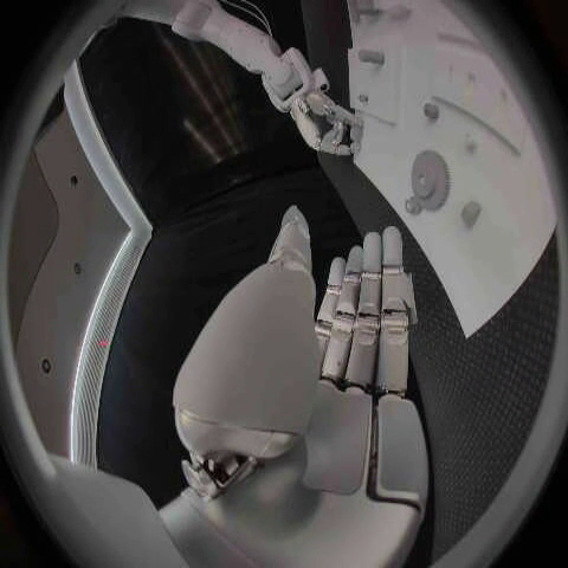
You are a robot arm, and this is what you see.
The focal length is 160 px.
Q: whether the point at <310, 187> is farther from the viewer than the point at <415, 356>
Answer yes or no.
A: Yes.
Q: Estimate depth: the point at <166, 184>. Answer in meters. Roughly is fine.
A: 1.17 meters.
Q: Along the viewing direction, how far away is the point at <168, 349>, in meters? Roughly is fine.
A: 0.69 meters.
